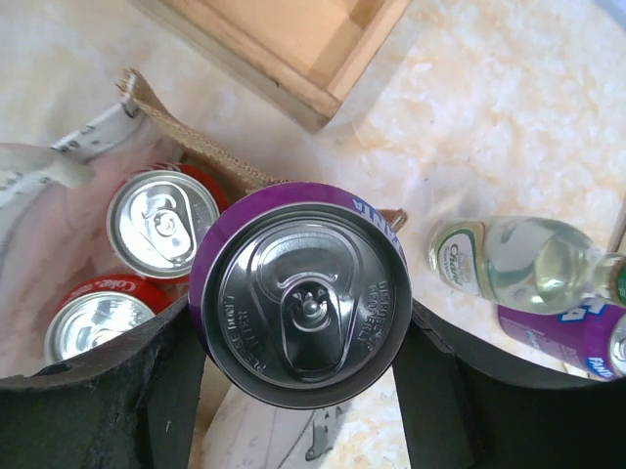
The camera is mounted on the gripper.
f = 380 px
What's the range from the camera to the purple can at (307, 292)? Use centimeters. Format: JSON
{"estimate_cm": 10.1}
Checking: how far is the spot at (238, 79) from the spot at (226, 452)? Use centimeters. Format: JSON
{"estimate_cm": 26.7}
